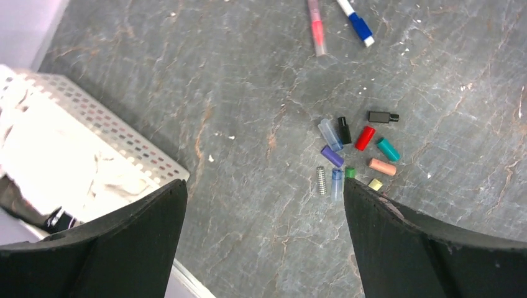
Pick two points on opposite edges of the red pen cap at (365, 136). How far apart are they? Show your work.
True size ~ 3.0 cm
Edges: (358, 149), (371, 127)
Apparent size = sqrt((371 - 358)**2 + (149 - 127)**2) = 26 px
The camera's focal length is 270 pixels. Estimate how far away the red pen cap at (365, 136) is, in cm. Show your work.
Depth = focal length * true size / apparent size = 270 * 3.0 / 26 = 31.2 cm
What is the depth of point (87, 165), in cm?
34.3
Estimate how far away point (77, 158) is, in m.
0.342
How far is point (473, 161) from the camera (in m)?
0.310
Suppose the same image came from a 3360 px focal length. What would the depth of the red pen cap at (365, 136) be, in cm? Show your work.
Depth = focal length * true size / apparent size = 3360 * 3.0 / 26 = 387.7 cm
